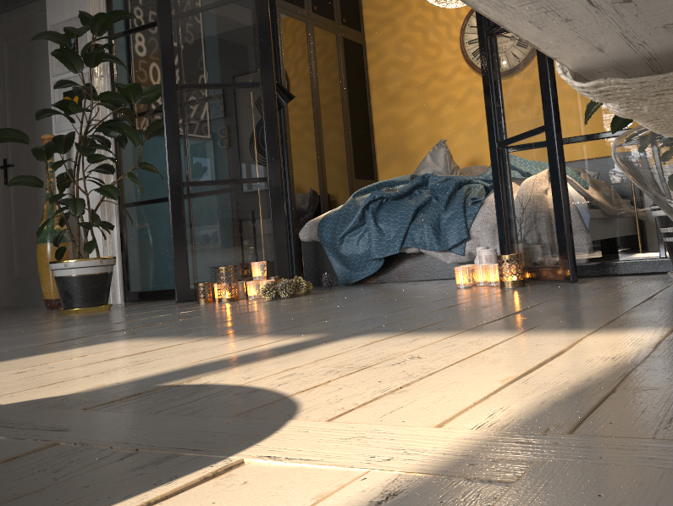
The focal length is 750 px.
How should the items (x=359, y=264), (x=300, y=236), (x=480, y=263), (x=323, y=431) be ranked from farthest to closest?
(x=300, y=236), (x=359, y=264), (x=480, y=263), (x=323, y=431)

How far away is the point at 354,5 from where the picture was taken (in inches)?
268

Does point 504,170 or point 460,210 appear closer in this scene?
point 504,170

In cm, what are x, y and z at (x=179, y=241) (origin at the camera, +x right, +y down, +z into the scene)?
(-87, -7, 415)

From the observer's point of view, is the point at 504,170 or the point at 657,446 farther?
the point at 504,170

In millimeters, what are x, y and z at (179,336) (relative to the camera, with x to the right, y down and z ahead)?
(-485, 256, 2347)

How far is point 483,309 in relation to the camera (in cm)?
234

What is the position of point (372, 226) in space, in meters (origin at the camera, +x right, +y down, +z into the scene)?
(0.21, -0.16, 4.43)

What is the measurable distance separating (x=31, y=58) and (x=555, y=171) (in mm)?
4430

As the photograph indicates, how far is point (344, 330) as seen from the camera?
212 centimetres

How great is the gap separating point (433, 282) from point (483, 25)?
1409mm

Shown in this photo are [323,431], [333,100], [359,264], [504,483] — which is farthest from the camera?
[333,100]

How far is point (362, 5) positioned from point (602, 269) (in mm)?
4431

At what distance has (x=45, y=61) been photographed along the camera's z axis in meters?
5.70

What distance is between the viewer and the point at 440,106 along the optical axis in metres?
6.61

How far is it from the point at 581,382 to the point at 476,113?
18.3ft

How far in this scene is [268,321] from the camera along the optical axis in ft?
8.55

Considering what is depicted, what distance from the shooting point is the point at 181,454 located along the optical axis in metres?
0.91

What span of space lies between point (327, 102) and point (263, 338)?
4.46 metres

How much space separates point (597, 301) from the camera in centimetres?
230

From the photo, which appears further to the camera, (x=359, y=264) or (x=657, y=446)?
(x=359, y=264)

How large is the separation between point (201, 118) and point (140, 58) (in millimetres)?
992

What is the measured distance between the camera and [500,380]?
1180 mm
